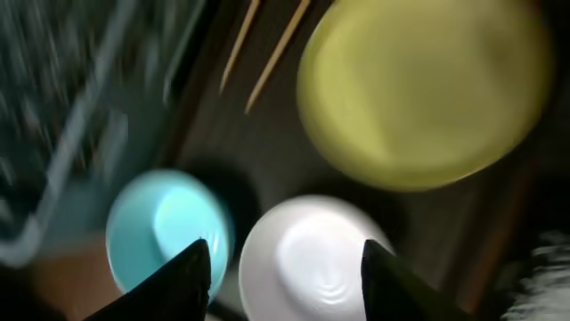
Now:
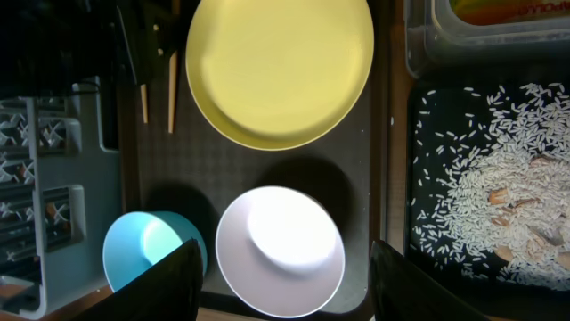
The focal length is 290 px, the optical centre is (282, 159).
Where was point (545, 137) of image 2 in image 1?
out of view
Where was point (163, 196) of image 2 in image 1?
[206, 170]
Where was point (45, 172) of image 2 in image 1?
[104, 91]
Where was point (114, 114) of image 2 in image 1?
[192, 59]
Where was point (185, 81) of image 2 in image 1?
[289, 60]
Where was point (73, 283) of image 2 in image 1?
[70, 229]
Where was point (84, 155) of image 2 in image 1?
[146, 89]
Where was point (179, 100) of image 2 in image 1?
[273, 76]
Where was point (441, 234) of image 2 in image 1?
out of view
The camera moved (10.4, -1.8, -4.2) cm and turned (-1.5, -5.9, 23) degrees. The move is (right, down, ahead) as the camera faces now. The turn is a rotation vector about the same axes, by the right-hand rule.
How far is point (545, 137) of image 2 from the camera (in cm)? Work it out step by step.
In image 1: out of view, so can't triangulate
Estimated depth ≈ 22.7 cm
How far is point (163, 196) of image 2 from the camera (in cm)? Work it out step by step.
In image 1: (206, 170)
Lens distortion: small
With the camera's turn undone = (206, 170) rotated by (1.5, 5.9, -23) degrees = (245, 185)
Shift in x = 245 - 163 = 82 px
Pixels from centre = 245 - 282 = -37 px
Depth = (focal length * move right - pixels from centre * move ahead) / shift = (290 * 10.4 - (-37) * (-4.2)) / 82 = (3016 - 155.4) / 82 = 2860.6 / 82 = 34.9 cm
